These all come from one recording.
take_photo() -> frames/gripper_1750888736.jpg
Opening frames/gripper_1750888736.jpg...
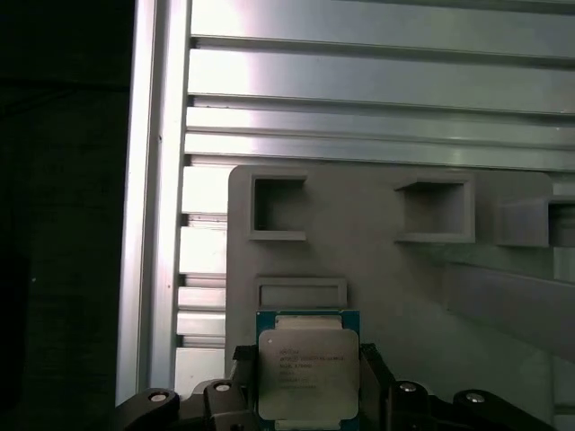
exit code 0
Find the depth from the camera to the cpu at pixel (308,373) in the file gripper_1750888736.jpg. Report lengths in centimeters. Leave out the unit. 14.7
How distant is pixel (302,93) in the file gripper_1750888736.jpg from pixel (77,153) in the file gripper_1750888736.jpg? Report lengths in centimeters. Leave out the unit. 104.0
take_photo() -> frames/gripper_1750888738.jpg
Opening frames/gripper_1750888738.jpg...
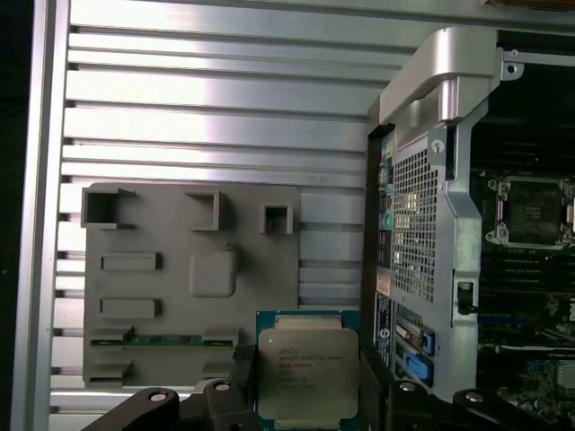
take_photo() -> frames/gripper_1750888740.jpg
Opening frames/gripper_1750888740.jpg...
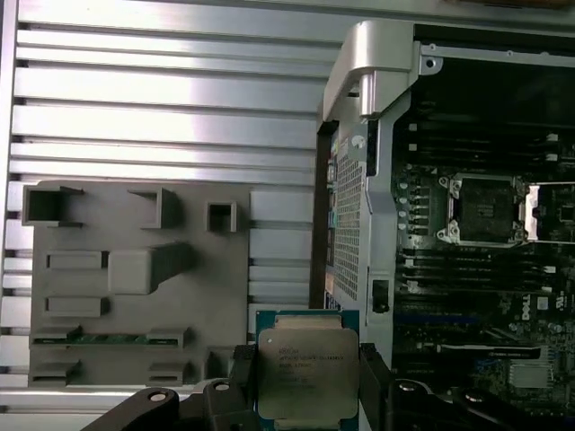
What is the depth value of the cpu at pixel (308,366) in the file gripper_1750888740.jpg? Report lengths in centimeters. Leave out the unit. 14.9
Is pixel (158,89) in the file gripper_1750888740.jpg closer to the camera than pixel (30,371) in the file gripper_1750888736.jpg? yes
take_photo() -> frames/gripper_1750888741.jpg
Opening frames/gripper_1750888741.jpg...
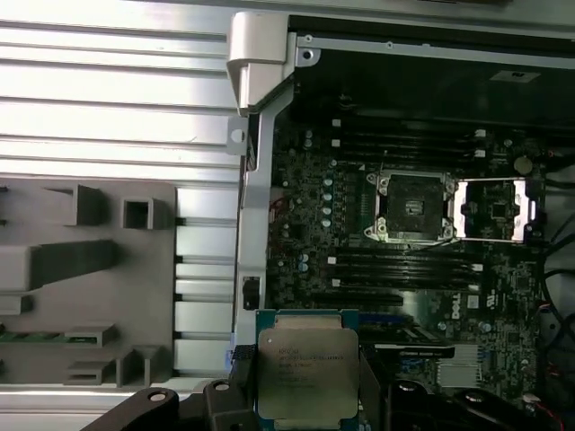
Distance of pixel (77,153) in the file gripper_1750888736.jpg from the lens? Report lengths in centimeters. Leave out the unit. 105.8
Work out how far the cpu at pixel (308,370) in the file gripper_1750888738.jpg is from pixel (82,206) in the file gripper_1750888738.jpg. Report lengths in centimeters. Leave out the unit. 27.5
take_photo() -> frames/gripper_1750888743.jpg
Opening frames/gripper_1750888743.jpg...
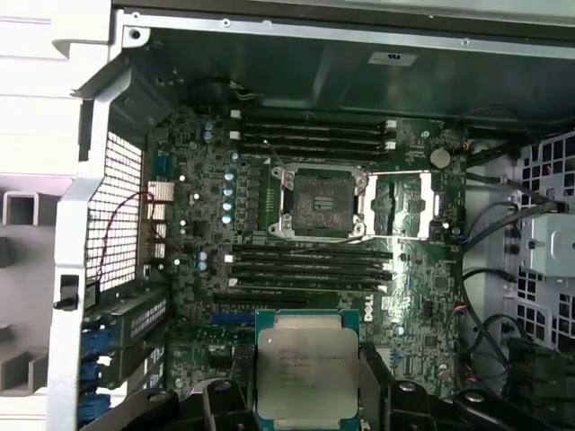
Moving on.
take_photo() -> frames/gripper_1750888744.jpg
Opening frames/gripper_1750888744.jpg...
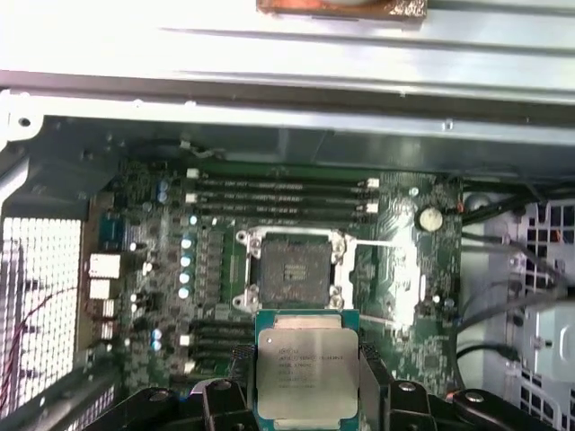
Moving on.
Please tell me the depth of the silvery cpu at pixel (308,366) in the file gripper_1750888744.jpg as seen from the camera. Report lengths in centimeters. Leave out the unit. 15.0
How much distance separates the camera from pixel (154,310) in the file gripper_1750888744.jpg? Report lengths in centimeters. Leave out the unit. 30.1
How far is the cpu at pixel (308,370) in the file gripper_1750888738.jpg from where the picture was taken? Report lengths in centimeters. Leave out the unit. 14.9
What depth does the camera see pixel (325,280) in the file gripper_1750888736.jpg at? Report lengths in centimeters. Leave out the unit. 22.1
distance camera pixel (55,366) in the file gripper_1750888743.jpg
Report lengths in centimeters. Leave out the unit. 18.9
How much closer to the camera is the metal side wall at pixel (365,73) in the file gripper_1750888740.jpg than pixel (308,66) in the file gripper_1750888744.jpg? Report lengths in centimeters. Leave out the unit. 10.6
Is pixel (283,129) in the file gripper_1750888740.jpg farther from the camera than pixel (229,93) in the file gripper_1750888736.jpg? yes
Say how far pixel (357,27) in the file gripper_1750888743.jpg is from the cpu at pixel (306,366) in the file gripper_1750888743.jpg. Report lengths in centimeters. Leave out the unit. 18.2
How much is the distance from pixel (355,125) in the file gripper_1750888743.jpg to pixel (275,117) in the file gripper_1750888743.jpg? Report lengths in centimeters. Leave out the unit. 7.7
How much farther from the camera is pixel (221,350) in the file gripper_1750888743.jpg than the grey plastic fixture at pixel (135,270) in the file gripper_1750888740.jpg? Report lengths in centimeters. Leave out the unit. 10.8
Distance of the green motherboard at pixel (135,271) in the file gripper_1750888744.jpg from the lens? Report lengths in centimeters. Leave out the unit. 30.0
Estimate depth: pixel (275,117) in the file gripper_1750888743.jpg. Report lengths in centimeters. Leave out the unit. 34.6
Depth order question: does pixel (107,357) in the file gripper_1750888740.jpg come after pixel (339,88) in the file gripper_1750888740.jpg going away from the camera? yes
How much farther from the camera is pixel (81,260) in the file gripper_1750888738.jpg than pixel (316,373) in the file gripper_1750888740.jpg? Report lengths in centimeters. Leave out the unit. 22.2
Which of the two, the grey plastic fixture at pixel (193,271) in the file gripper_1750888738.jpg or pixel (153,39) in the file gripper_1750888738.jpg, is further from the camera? pixel (153,39) in the file gripper_1750888738.jpg
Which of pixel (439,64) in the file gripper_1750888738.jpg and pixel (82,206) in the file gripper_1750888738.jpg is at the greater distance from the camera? pixel (82,206) in the file gripper_1750888738.jpg
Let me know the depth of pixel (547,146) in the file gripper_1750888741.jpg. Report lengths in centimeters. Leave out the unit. 38.7
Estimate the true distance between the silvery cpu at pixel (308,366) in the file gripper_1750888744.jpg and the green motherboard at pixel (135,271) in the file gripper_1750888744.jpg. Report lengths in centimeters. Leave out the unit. 20.3
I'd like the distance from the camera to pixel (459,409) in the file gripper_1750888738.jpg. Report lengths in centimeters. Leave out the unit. 10.6
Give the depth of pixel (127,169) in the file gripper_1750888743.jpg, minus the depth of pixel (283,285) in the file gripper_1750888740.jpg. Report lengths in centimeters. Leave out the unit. -10.2
